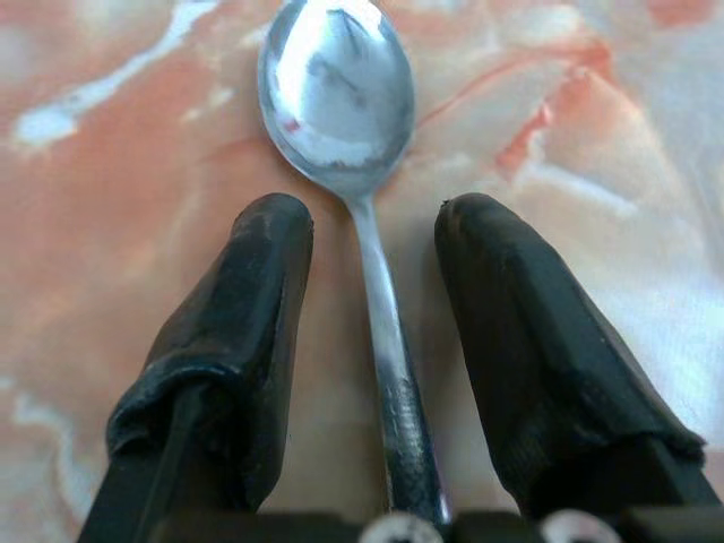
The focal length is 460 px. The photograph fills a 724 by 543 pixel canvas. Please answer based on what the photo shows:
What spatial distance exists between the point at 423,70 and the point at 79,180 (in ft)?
0.310

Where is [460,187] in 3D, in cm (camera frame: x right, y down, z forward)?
(2.7, -2.2, 12.1)

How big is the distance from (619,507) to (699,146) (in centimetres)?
9.7

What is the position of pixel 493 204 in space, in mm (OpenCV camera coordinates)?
(26, -13, 88)

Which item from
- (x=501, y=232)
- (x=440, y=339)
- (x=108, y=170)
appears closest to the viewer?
(x=501, y=232)

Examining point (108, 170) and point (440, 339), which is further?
point (108, 170)

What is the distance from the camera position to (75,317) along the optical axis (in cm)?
10.3

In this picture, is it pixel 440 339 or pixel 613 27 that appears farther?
pixel 613 27

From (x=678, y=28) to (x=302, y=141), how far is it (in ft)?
0.360

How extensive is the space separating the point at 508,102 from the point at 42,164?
0.122m

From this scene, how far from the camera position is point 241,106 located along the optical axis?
0.114 metres

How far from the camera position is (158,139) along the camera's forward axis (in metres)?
0.118

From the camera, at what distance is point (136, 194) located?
0.116m

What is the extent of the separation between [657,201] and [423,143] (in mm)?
62

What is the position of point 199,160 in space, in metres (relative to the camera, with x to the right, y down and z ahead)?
(-0.041, -0.028, 0.117)

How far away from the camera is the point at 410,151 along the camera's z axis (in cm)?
12.3

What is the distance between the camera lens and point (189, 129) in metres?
0.119

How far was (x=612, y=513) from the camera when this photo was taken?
7.0 centimetres

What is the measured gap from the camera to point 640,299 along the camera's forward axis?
0.353 feet

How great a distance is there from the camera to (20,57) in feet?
0.383

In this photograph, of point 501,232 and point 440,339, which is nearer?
point 501,232

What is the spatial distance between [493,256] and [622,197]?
0.221 feet

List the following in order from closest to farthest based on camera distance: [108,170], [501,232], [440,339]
[501,232]
[440,339]
[108,170]
